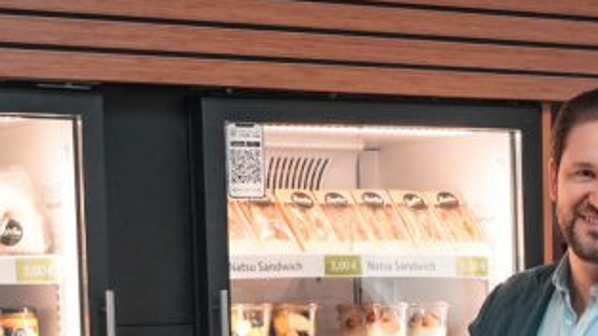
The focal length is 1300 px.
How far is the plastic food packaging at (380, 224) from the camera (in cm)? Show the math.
Edges: (367, 188), (399, 252)
True size: about 16.9 cm
Apparent size = sqrt((399 - 367)^2 + (252 - 188)^2) = 72 px
Distance from the camera = focal length * true size / apparent size = 1300 * 16.9 / 72 = 305.1 cm
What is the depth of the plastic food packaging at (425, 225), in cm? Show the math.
Edges: (406, 189), (439, 253)
True size: about 17.1 cm
Apparent size = sqrt((439 - 406)^2 + (253 - 189)^2) = 72 px
Distance from the camera = focal length * true size / apparent size = 1300 * 17.1 / 72 = 308.8 cm
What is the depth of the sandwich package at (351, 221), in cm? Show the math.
Edges: (329, 190), (366, 252)
True size: about 16.8 cm
Apparent size = sqrt((366 - 329)^2 + (252 - 190)^2) = 72 px
Distance from the camera = focal length * true size / apparent size = 1300 * 16.8 / 72 = 303.3 cm
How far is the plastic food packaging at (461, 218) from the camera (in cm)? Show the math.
Edges: (442, 190), (475, 254)
True size: about 17.3 cm
Apparent size = sqrt((475 - 442)^2 + (254 - 190)^2) = 72 px
Distance from the camera = focal length * true size / apparent size = 1300 * 17.3 / 72 = 312.4 cm
